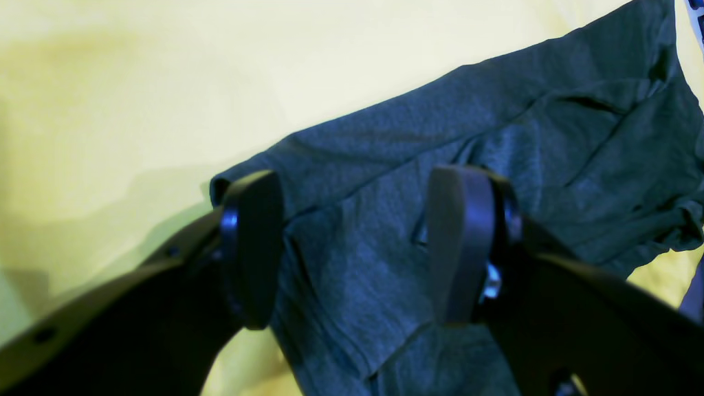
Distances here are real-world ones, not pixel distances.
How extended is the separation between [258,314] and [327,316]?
5.8 cm

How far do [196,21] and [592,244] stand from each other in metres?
0.299

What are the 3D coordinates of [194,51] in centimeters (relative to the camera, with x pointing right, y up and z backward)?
(-5.8, 5.5, -14.4)

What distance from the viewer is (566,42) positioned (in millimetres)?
300

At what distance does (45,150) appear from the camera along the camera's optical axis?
11.7 centimetres

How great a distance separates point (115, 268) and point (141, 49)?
2.97 inches

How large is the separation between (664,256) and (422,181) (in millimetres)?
381

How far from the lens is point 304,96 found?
0.166 meters

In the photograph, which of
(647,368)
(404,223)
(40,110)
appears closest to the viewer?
(647,368)

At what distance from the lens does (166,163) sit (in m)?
0.134

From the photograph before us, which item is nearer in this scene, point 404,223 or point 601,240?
point 404,223

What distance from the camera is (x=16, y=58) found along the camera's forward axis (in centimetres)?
11.7

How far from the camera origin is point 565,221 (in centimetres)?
25.5

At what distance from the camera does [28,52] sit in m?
0.118

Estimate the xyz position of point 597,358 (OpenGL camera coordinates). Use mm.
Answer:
(41, -27, -60)

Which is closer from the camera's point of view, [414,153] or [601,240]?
[414,153]

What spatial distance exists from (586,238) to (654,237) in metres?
0.119

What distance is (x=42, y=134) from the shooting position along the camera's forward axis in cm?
11.8

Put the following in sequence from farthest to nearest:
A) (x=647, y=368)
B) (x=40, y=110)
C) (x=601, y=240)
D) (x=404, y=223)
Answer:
(x=601, y=240) → (x=404, y=223) → (x=40, y=110) → (x=647, y=368)

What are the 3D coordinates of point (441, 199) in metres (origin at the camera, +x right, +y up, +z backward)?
(0.023, -0.001, -0.096)

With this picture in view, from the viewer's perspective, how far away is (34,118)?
0.384 feet

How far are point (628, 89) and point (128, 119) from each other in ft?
1.346

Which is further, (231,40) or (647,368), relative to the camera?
(231,40)
